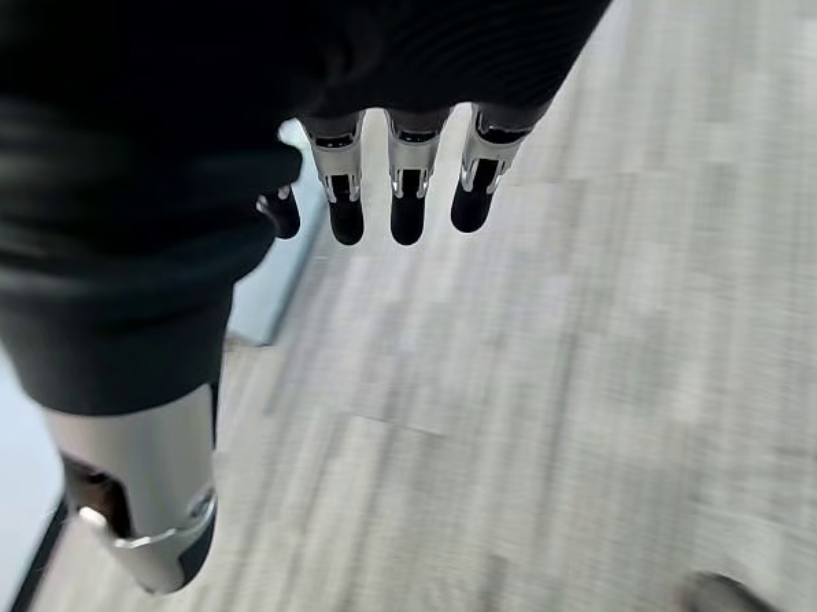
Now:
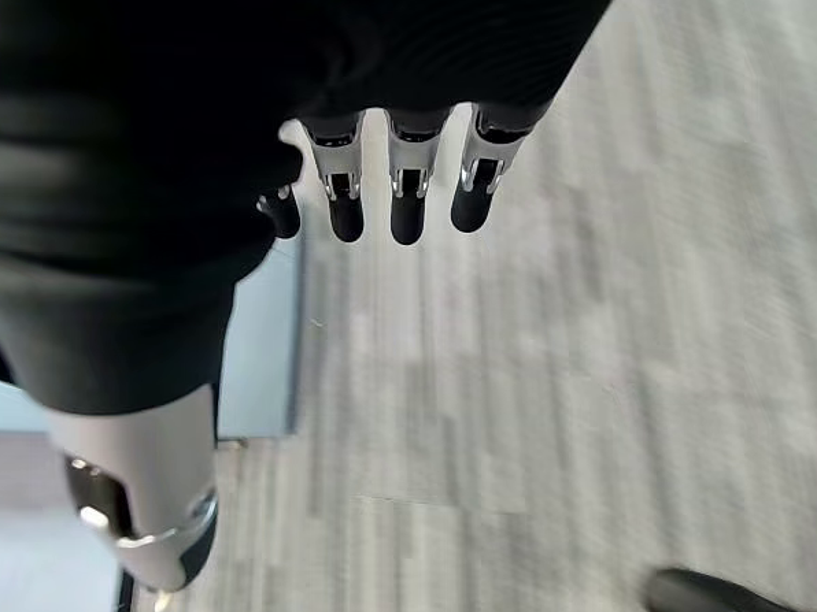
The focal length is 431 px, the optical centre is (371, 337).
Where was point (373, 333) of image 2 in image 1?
[370, 271]
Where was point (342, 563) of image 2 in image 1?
[281, 462]
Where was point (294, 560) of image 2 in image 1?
[239, 454]
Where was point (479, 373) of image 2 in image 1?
[450, 318]
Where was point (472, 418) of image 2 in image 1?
[433, 354]
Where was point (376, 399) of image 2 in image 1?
[355, 327]
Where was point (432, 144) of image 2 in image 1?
on the gripper
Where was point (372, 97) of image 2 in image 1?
on the gripper
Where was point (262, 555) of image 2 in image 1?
hidden
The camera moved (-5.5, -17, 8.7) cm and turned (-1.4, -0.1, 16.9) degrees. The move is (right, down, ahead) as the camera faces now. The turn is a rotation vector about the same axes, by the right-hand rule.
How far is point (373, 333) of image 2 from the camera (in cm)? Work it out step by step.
In image 1: (370, 271)
Lens distortion: small
With the camera's turn undone = (370, 271) rotated by (1.4, 0.1, -16.9) degrees = (350, 263)
Shift in y = 263 - 333 = -70 px
Pixels from centre = 263 - 337 = -74 px
Depth = (focal length × move down - pixels from centre × move ahead) / shift = (431 × (-17) - (-74) × 8.7) / (-70) = (-7327 - (-643.8)) / (-70) = -6683.2 / (-70) = 95.5 cm
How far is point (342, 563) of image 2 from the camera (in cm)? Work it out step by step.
In image 1: (281, 462)
Lens distortion: small
With the camera's turn undone = (281, 462) rotated by (1.4, 0.1, -16.9) degrees = (321, 471)
Shift in y = 471 - 563 = -92 px
Pixels from centre = 471 - 337 = 134 px
Depth = (focal length × move down - pixels from centre × move ahead) / shift = (431 × (-17) - 134 × 8.7) / (-92) = (-7327 - 1165.8) / (-92) = -8492.8 / (-92) = 92.3 cm
